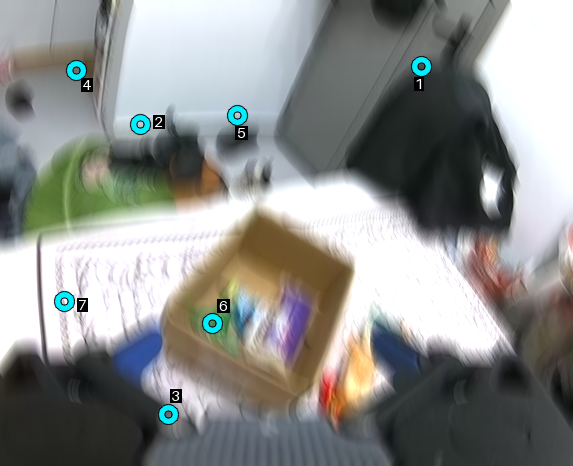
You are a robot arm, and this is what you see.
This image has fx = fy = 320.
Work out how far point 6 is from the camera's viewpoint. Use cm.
33.4
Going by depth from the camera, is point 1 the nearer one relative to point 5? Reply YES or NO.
YES
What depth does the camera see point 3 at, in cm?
5.8
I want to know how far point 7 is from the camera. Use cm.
30.5
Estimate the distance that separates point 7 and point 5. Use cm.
141.3
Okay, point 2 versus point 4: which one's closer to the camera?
point 2
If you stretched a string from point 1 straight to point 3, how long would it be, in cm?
91.7
